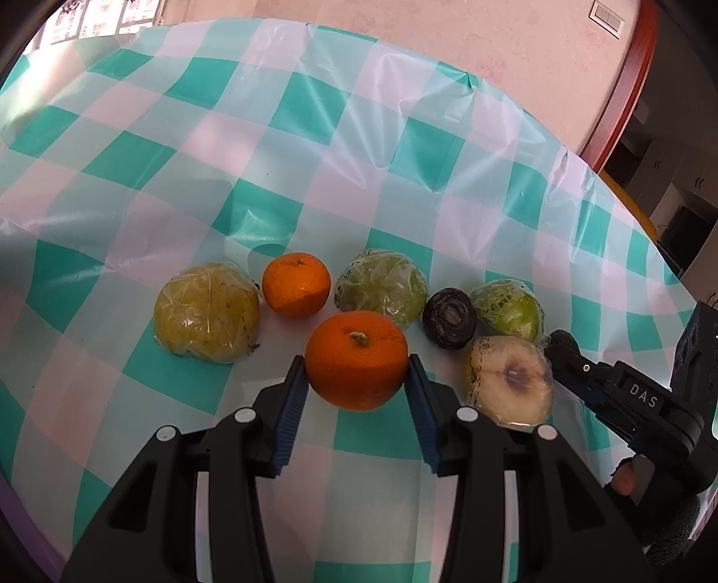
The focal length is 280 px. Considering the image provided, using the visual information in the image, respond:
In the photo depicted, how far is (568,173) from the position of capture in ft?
0.696

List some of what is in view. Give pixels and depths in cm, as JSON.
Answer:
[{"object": "pale wrapped fruit", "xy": [512, 381], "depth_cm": 13.6}, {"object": "yellow wrapped fruit", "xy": [207, 314], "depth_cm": 11.4}]

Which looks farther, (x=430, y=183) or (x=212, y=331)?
(x=430, y=183)

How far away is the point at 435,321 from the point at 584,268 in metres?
0.227

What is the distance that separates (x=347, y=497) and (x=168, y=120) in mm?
284

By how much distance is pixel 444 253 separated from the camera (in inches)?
9.16

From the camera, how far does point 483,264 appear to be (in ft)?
0.785

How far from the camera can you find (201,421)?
102mm

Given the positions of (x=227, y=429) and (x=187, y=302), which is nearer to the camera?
(x=227, y=429)

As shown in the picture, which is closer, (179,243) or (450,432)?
(450,432)

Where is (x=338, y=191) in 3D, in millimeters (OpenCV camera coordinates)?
(-16, -86, 218)

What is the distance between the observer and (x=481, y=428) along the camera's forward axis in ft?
0.221

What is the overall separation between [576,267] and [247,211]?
0.331 metres

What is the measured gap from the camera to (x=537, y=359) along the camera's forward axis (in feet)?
0.487

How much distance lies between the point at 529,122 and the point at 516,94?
416 mm

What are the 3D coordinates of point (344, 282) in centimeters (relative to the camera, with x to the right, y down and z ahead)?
(-0.9, -0.8, 17.2)

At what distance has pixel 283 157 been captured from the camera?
202mm

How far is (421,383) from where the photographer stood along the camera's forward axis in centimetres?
9.6
